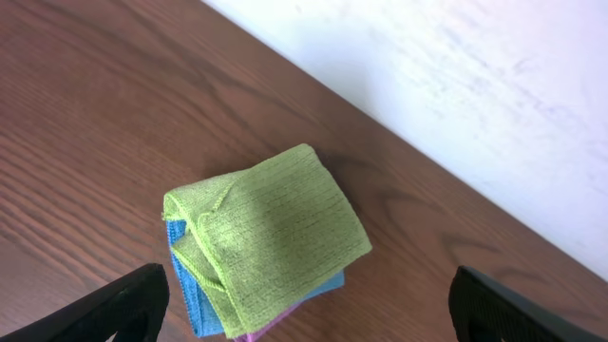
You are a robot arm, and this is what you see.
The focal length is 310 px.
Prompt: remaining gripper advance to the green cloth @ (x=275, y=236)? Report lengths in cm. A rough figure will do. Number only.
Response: 14

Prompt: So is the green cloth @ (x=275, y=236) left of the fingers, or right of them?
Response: left

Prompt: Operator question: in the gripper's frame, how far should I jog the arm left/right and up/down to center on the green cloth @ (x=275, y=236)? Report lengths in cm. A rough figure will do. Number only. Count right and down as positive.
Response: -2, 9

